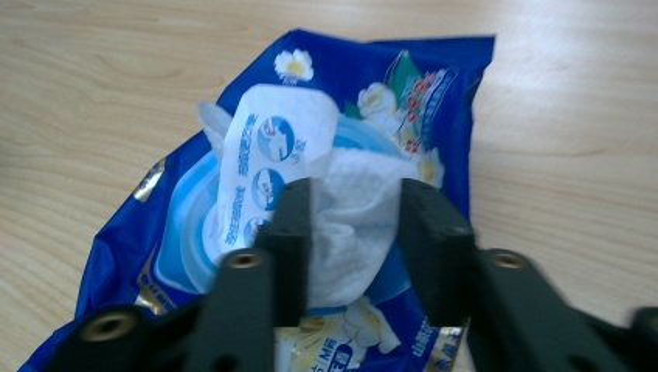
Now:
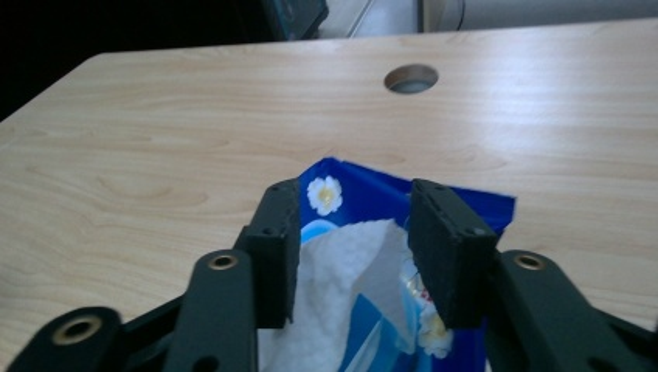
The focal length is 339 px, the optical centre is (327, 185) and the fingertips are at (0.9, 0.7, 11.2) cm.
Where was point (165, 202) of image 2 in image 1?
[175, 83]
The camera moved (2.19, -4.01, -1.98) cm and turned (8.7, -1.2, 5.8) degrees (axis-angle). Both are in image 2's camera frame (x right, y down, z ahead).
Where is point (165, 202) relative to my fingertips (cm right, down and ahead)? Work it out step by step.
Same point in image 1: (175, 83)
Lens distortion: small
Without the rotation = (175, 83) rotated by (-8.7, 1.2, -5.8) degrees = (181, 152)
Disparity in y = 152 - 202 = -50 px
Pixels from centre = 152 - 185 = -33 px
Depth = (focal length * move down - pixels from centre * move ahead) / disparity = (339 * (-4.01) - (-33) * (-1.98)) / (-50) = (-1359.39 - 65.34) / (-50) = -1424.73 / (-50) = 28.5 cm
Right of the camera = (x - centre x) * depth / focal length = (165 - 327) * 28.5 / 339 = -13.6 cm
Down from the camera = (y - centre y) * depth / focal length = (202 - 185) * 28.5 / 339 = 1.4 cm
Offset = (right, down, depth) - fingertips = (-13.6, 1.4, 28.5) - (0.9, 0.7, 11.2) = (-14.5, 0.7, 17.3) cm
Is that point where the fingertips would close? no
